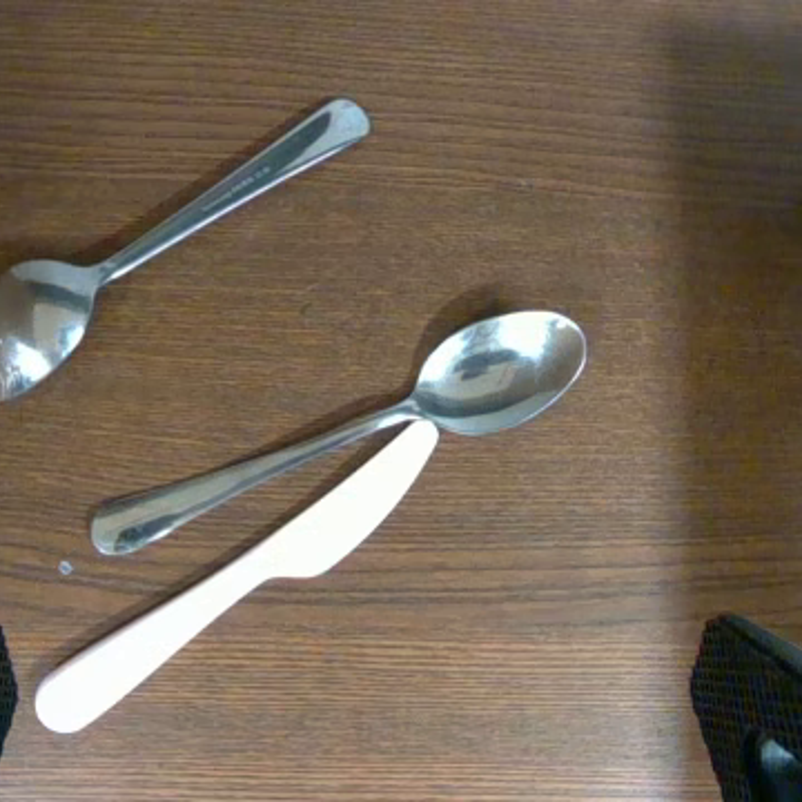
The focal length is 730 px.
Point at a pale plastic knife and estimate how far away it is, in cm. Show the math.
Pixel: (96, 678)
Opposite edges: (44, 720), (429, 455)
Apparent span = sqrt((429 - 44)**2 + (720 - 455)**2) = 467 px
Real span ~ 17.1 cm
Distance from the camera = focal length * real span / apparent span = 730 * 17.1 / 467 = 26.7 cm
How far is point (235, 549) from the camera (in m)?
0.271
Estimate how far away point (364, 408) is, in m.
0.279
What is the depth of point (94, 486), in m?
0.272
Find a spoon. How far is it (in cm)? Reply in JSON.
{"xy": [502, 368], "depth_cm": 27.8}
